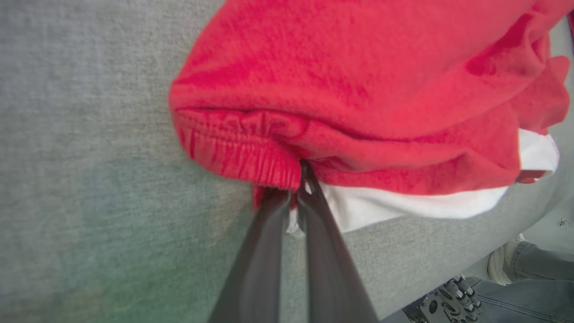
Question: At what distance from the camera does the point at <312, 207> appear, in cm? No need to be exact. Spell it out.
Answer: Eight centimetres

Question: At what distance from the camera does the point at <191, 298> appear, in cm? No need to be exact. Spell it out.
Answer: Eight centimetres

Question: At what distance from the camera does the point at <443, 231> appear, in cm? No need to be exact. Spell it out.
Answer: Fourteen centimetres

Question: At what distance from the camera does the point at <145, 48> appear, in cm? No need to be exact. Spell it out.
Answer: Seven centimetres

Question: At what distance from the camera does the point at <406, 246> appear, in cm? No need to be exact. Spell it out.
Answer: Thirteen centimetres

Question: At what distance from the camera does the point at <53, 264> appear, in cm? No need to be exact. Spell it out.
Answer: Six centimetres

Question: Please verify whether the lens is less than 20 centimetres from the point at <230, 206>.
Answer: Yes

